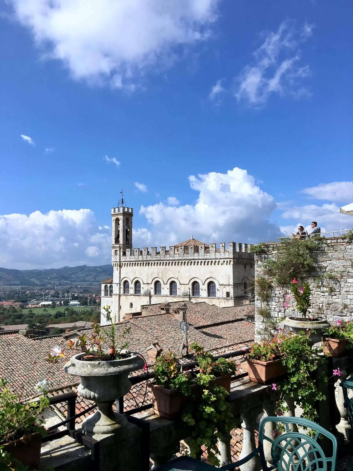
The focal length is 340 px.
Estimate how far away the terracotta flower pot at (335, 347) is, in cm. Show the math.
Edge pixels: (323, 341), (348, 341)
True size ≈ 34.9 cm
Size in the image = 348 − 323 = 25 px
Distance = focal length × true size / size in the image = 340 × 34.9 / 25 = 474.6 cm
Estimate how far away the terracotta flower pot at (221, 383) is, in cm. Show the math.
Edge pixels: (229, 373), (229, 393)
True size ≈ 18.2 cm
Size in the image = 393 − 373 = 20 px
Distance = focal length × true size / size in the image = 340 × 18.2 / 20 = 309.4 cm
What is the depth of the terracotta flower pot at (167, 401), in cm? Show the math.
Edge pixels: (149, 386), (186, 398)
True size ≈ 31.2 cm
Size in the image = √((186 − 149)² + (398 − 386)²) = 39 px
Distance = focal length × true size / size in the image = 340 × 31.2 / 39 = 272.0 cm
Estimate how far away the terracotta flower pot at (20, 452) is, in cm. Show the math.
Edge pixels: (3, 449), (40, 449)
True size ≈ 22.2 cm
Size in the image = 40 − 3 = 37 px
Distance = focal length × true size / size in the image = 340 × 22.2 / 37 = 204.0 cm
